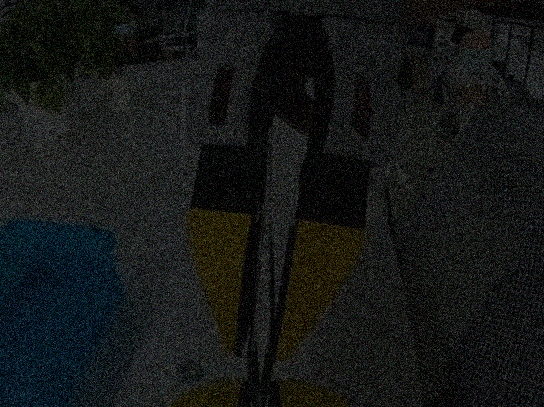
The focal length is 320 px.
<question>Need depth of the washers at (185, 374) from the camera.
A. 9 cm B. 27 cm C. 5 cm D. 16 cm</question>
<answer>D</answer>
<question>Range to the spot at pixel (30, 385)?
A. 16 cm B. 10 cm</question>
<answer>B</answer>
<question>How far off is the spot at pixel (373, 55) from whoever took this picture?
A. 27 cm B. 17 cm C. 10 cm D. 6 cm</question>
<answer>C</answer>
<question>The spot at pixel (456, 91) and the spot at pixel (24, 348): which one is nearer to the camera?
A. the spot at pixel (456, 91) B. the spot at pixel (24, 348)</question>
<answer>B</answer>
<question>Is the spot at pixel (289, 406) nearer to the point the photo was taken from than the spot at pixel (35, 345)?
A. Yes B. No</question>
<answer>A</answer>
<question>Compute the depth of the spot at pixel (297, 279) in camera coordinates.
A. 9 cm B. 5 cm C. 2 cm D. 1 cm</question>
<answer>A</answer>
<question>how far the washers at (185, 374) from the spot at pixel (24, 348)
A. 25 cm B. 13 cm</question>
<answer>B</answer>
